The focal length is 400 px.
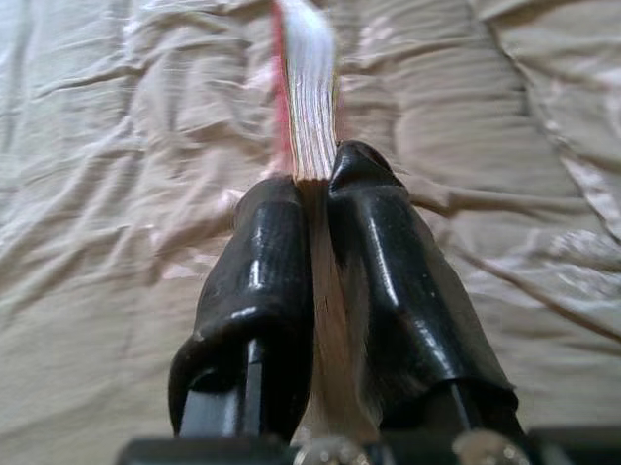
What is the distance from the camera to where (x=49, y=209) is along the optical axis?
1.323 ft

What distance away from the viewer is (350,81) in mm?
439

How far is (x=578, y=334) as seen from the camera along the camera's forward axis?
28.8cm

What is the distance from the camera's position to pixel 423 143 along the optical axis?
391mm

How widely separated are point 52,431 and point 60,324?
0.285ft

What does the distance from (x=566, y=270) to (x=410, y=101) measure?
22.4cm

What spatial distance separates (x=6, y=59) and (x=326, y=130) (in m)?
0.628

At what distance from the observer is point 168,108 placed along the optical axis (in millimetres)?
449

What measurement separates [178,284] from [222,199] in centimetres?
9.0

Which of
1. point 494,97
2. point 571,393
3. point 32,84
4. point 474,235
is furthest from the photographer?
point 32,84

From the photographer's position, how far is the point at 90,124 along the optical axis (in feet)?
1.483

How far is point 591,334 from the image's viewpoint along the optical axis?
28.6 cm

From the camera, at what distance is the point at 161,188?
0.400 metres

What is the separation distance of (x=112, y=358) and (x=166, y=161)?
201 millimetres

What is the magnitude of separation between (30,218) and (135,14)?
316mm

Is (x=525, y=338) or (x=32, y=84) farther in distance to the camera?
(x=32, y=84)

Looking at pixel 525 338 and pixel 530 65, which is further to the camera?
pixel 530 65

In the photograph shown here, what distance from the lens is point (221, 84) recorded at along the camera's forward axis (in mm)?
457

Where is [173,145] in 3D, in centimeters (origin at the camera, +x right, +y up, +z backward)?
(-14.8, 9.4, -42.3)

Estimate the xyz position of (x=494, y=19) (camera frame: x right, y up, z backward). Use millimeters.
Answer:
(192, 222, -404)

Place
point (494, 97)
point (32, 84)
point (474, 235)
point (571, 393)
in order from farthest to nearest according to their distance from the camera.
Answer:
point (32, 84), point (494, 97), point (474, 235), point (571, 393)

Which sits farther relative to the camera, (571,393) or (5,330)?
(5,330)

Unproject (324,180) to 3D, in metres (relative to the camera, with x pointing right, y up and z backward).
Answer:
(0.003, 0.011, -0.083)
